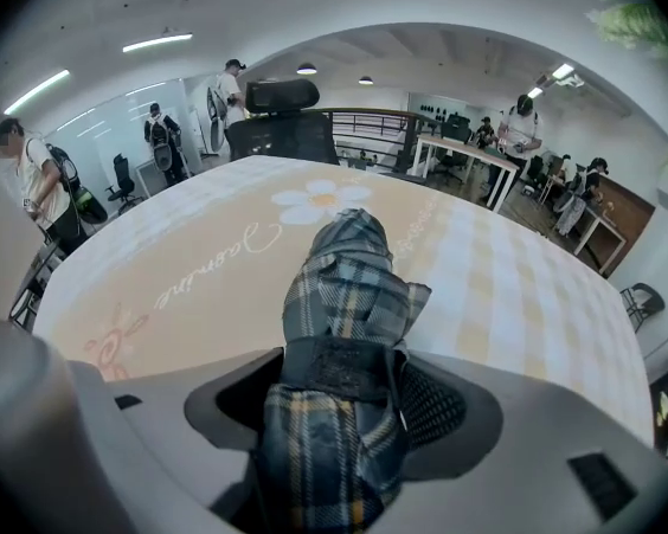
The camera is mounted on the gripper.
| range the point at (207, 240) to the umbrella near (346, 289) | 23.7 cm. |
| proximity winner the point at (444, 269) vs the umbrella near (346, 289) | The umbrella near (346, 289). |
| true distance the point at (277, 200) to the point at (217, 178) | 30.7 cm. |
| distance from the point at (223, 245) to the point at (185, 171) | 469.4 cm. |
